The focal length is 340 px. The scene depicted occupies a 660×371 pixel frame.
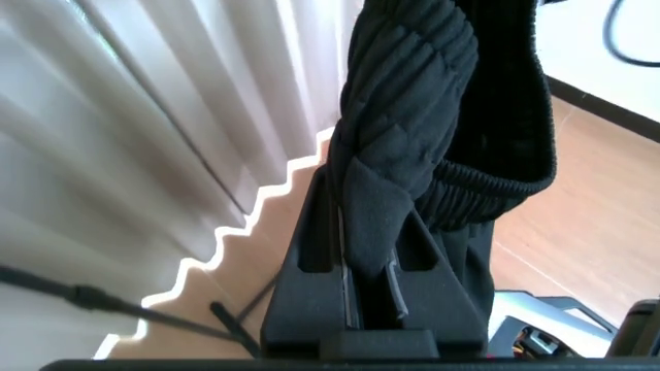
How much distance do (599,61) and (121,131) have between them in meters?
1.822

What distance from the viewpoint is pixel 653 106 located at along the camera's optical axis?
1.352 meters

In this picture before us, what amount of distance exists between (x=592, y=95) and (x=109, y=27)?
1858 millimetres

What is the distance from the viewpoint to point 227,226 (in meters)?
1.337

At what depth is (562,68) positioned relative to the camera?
1570 millimetres

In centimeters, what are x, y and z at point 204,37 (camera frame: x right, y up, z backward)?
(-28.9, 35.8, -78.6)

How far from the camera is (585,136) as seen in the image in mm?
1486

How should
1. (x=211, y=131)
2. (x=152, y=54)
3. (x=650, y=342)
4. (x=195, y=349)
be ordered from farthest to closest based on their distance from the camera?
(x=195, y=349)
(x=211, y=131)
(x=152, y=54)
(x=650, y=342)

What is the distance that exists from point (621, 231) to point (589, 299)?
31.9 centimetres

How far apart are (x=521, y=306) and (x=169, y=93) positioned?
1107 millimetres

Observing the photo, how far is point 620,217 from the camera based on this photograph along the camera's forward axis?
127.7 centimetres

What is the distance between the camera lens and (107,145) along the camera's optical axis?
2.547 feet

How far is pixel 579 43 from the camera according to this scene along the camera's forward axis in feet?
4.720

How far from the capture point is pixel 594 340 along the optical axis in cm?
87.4

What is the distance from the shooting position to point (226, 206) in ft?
4.082

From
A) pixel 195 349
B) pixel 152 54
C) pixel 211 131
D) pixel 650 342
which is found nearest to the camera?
pixel 650 342

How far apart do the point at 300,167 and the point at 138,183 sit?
684 mm

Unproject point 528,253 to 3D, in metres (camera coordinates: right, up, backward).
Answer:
(0.771, -0.248, -1.261)

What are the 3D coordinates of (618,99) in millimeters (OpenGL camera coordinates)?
(1284, 391, -1443)

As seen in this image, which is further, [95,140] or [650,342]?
[95,140]

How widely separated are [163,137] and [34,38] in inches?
13.18

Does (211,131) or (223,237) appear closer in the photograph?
(211,131)

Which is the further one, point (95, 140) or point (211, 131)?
point (211, 131)
